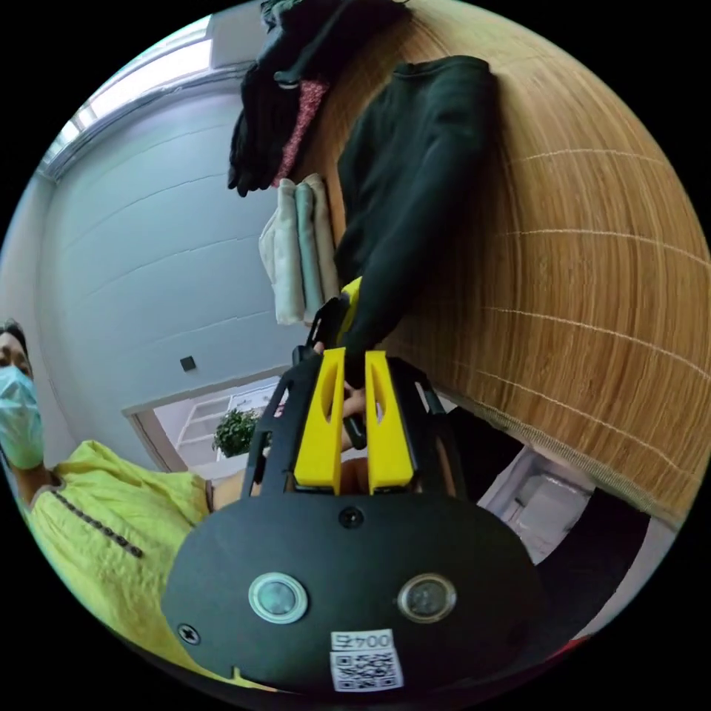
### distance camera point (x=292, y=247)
Approx. 45.8 centimetres.

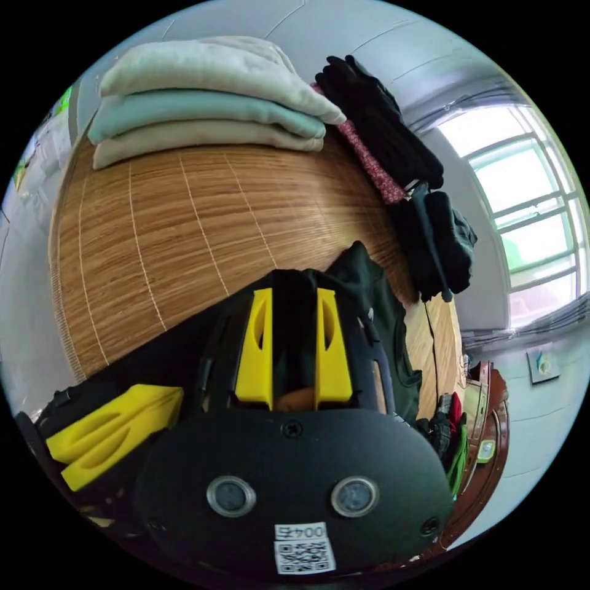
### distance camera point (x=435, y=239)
Approx. 44.4 centimetres.

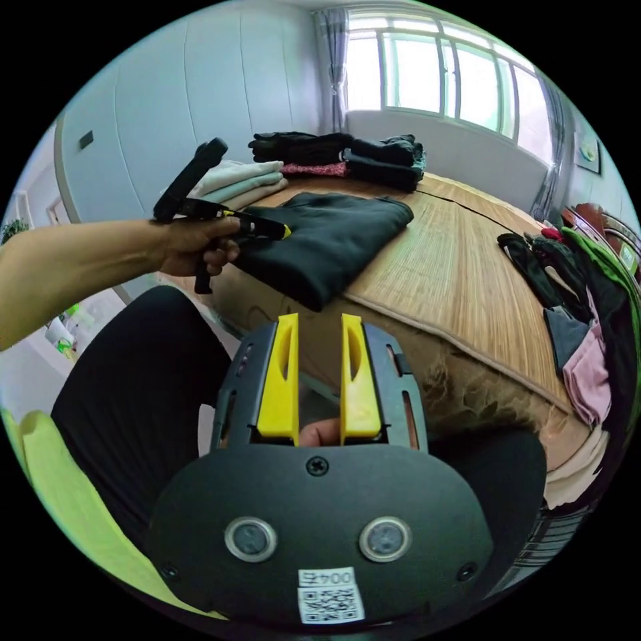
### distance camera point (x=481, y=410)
Approx. 18.8 centimetres.

